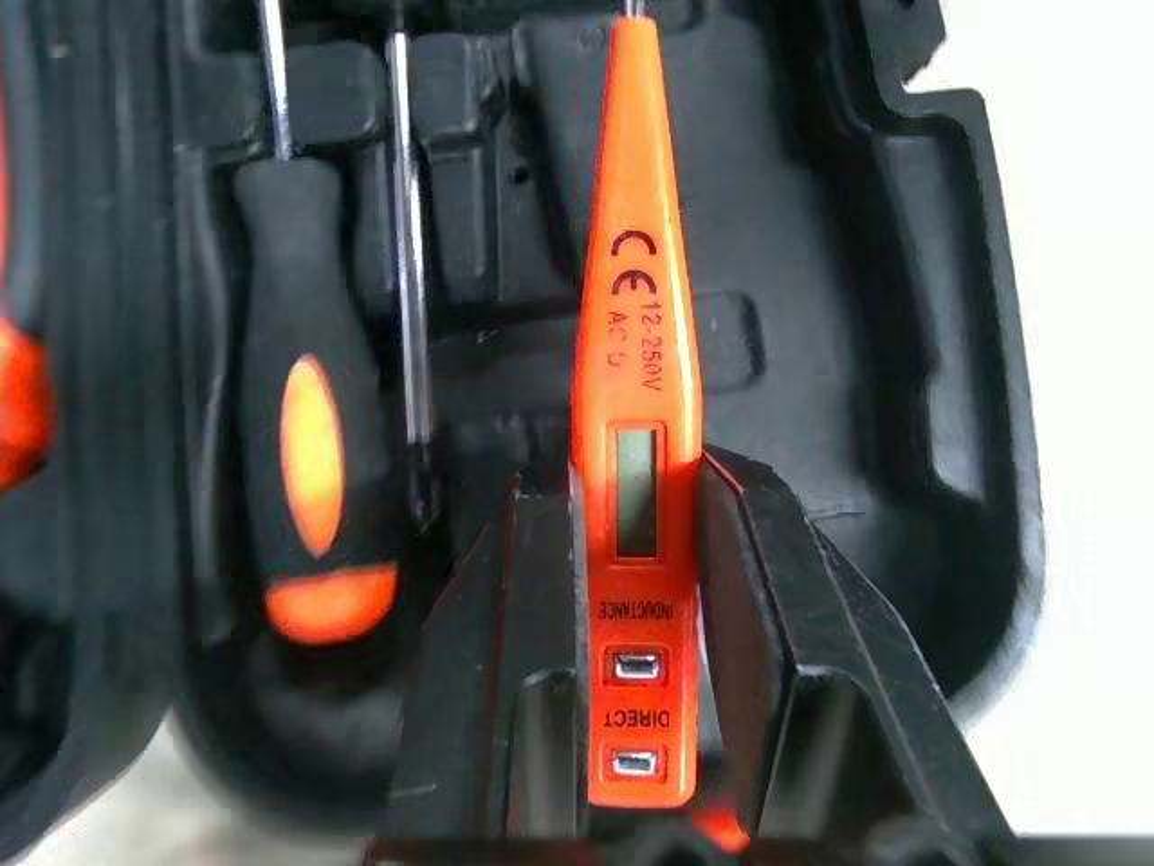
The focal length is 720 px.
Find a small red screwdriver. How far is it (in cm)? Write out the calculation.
Location: (635, 453)
Edge pixels: (574, 404), (702, 404)
Size in pixels = 702 - 574 = 128 px
Real size ≈ 1.6 cm
Distance from the camera = focal length * real size / size in pixels = 720 * 1.6 / 128 = 9.0 cm
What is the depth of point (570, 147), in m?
0.12
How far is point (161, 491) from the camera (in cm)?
10.4
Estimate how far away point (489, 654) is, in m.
0.06
